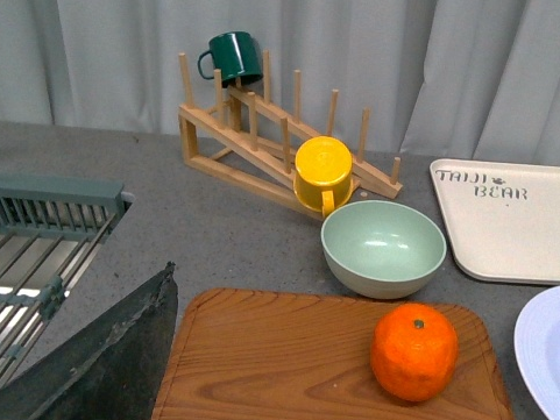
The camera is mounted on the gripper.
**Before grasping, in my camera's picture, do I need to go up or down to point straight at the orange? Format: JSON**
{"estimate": "down"}

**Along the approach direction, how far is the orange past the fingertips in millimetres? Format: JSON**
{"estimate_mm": 178}

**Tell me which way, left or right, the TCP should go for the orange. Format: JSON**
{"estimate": "right"}

